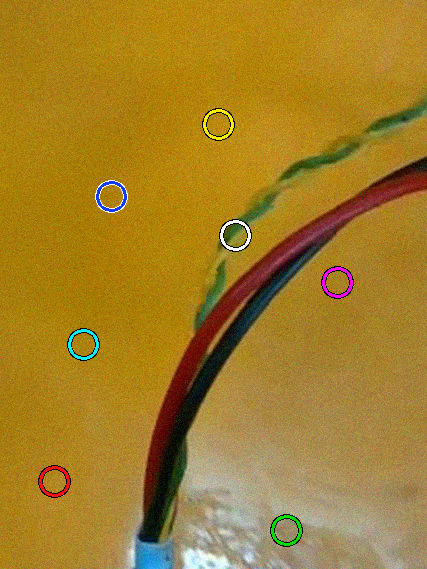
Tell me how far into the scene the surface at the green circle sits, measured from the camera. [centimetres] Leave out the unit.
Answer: 14.4
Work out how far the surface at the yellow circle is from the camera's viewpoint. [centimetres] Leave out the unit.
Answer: 11.2
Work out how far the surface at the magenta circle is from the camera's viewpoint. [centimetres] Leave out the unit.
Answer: 12.4
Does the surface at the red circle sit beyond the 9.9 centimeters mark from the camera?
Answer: Yes
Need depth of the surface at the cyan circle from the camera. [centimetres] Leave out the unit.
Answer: 12.7
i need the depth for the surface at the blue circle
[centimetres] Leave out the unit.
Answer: 11.6
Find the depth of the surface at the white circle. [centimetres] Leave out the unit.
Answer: 12.0
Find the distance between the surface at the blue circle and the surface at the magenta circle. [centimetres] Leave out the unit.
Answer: 3.6
